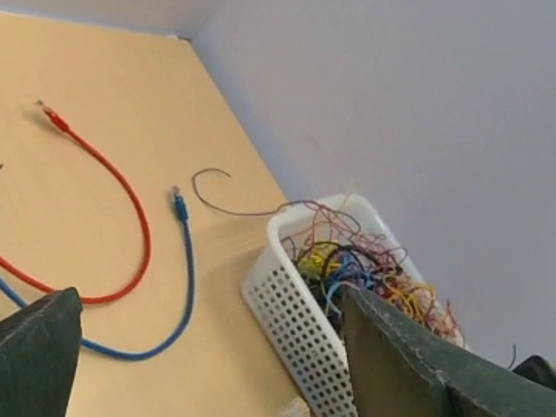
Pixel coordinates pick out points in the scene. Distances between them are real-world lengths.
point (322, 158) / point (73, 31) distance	39 centimeters
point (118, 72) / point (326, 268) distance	38 centimeters
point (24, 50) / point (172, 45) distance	29 centimeters
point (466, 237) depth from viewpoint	81 centimeters
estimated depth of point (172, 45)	94 centimeters
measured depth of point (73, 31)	78 centimeters
